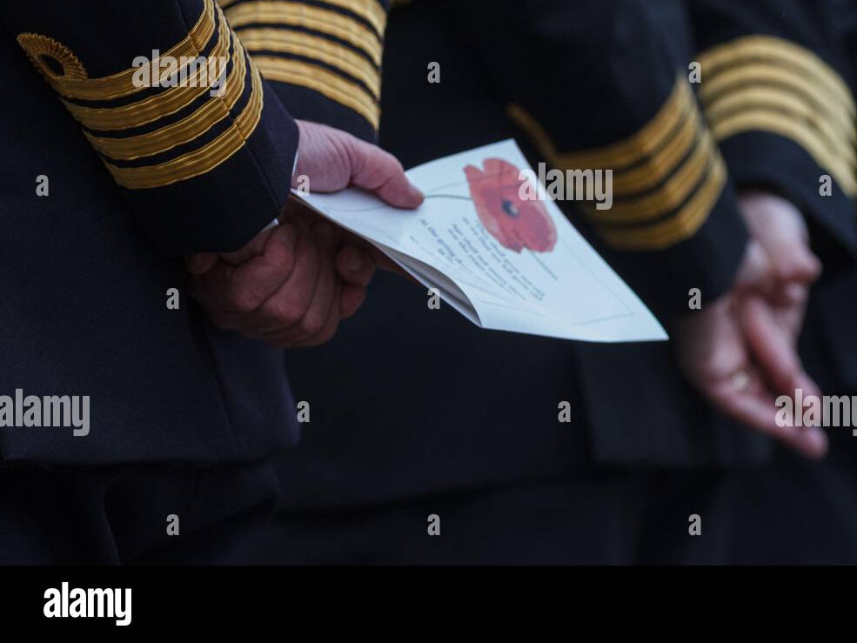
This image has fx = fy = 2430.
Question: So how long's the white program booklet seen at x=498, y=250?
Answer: Around 19.0 centimetres.

